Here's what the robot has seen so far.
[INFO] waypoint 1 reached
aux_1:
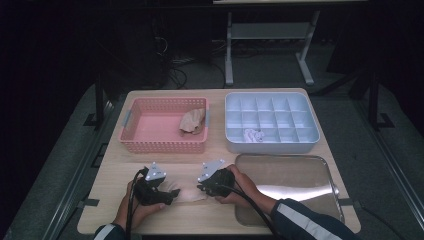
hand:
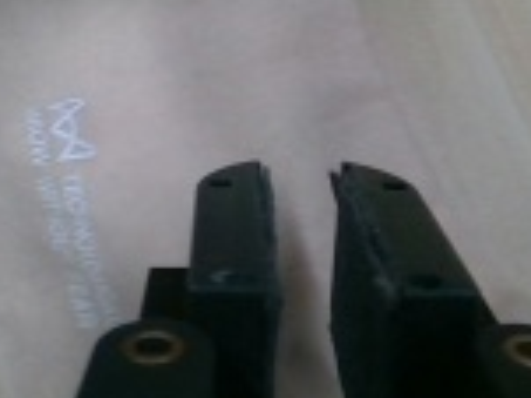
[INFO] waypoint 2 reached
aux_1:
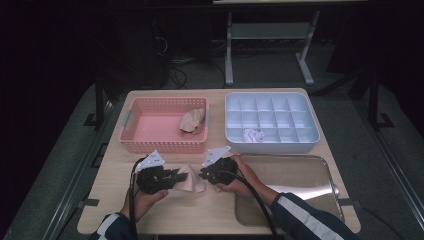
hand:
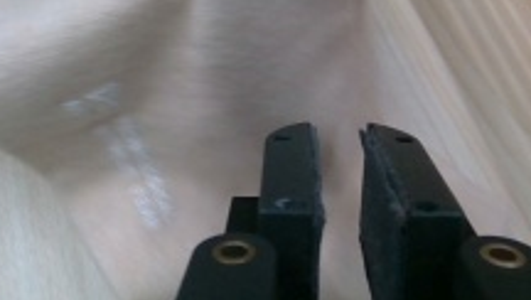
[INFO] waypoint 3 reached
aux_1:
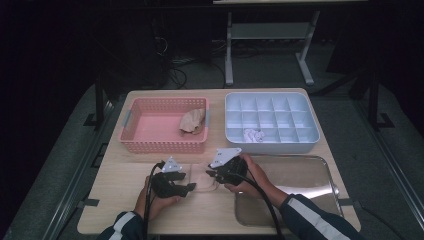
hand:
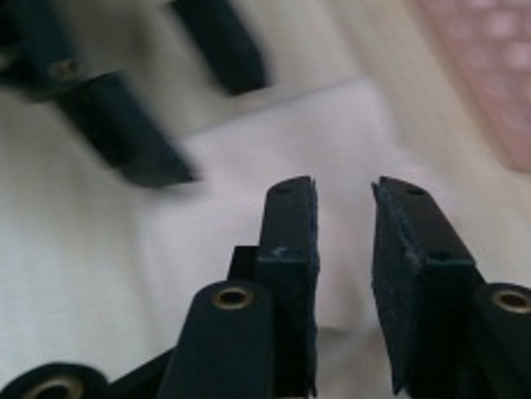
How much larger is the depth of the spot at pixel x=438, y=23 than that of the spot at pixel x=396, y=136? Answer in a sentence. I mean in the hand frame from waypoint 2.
The spot at pixel x=438, y=23 sits 7.6 cm further back.

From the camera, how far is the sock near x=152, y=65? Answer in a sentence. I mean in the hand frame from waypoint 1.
The sock near x=152, y=65 sits about 13.9 cm away.

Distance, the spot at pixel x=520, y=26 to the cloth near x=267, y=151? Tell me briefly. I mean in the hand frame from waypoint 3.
Approximately 9.8 cm.

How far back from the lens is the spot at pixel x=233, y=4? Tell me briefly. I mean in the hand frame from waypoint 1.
Somewhere near 14.4 cm.

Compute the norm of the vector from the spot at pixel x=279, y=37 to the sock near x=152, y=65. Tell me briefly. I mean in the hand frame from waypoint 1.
~2.4 cm

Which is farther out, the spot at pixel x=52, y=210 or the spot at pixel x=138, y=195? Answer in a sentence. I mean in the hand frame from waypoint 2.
The spot at pixel x=52, y=210 is the more distant one.

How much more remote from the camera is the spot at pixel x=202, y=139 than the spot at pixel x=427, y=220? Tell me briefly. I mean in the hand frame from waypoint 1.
By about 4.1 cm.

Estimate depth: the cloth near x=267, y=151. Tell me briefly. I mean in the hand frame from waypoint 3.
Approximately 16.9 cm.

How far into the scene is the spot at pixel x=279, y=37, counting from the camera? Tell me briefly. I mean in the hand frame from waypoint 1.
About 14.2 cm from the camera.

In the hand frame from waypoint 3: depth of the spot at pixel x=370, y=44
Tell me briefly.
Somewhere near 21.8 cm.

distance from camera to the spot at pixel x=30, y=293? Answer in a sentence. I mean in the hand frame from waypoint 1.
Its depth is about 12.1 cm.

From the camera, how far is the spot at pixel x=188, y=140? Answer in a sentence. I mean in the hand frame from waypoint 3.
It's roughly 17.5 cm from the lens.

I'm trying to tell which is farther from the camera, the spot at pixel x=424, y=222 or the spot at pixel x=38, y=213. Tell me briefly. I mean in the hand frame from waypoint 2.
the spot at pixel x=38, y=213

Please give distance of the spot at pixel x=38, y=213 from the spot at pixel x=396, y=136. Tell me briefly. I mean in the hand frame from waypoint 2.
9.5 cm or so.

